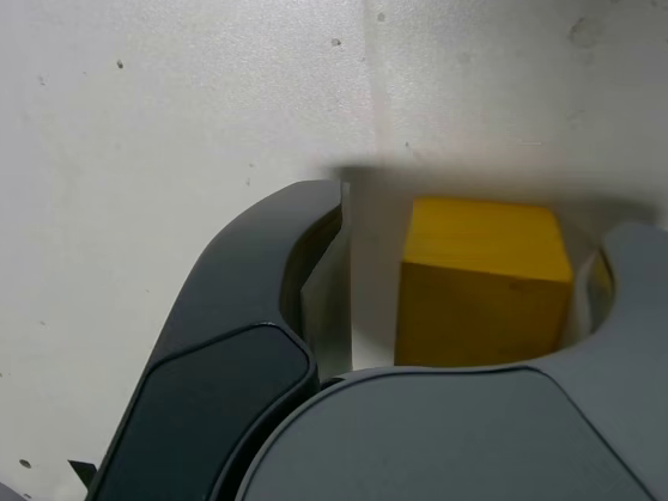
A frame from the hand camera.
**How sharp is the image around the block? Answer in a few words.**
Slightly blurry

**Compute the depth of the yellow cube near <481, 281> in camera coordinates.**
105 millimetres.

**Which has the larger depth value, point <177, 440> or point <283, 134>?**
Point <283, 134>.

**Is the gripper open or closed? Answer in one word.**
Open

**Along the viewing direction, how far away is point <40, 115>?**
156 millimetres.

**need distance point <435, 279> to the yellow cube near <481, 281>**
10 millimetres.

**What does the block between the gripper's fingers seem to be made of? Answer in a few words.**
Painted wood, by the look of it

